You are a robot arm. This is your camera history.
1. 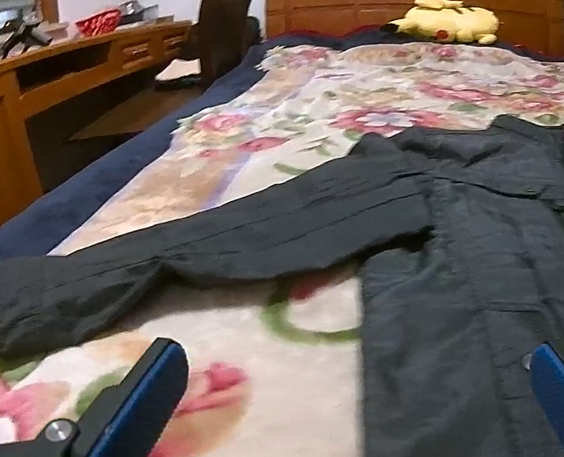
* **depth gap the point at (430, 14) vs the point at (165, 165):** 840 mm.
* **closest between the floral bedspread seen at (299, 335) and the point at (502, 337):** The point at (502, 337).
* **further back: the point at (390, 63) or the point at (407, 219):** The point at (390, 63).
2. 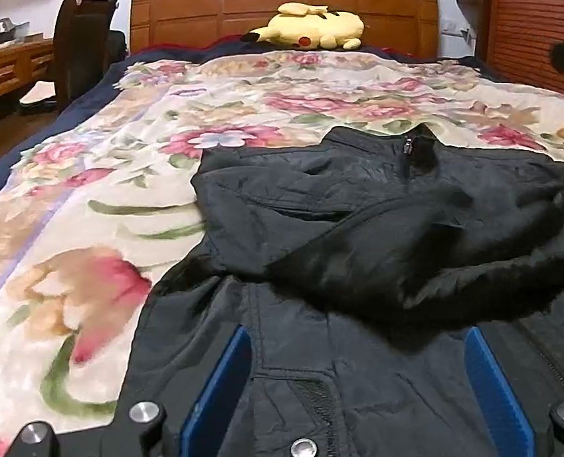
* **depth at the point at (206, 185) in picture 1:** 511 mm.
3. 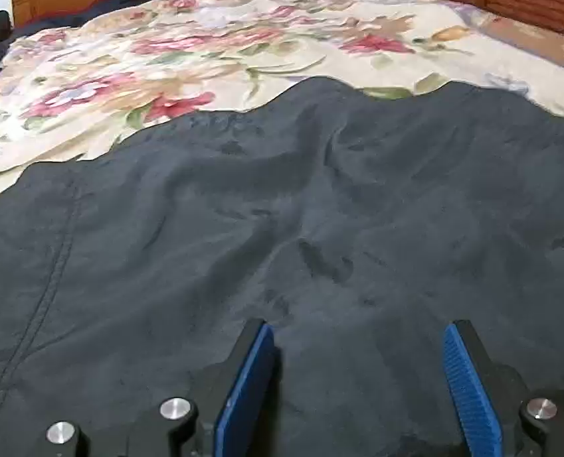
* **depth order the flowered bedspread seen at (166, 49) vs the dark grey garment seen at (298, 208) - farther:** The flowered bedspread.
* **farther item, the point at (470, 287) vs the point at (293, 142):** The point at (293, 142).
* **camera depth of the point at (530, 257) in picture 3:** 151 mm.
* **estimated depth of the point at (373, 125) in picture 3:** 267 mm.
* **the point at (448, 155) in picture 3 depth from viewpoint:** 243 mm.
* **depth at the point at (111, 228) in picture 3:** 209 mm.
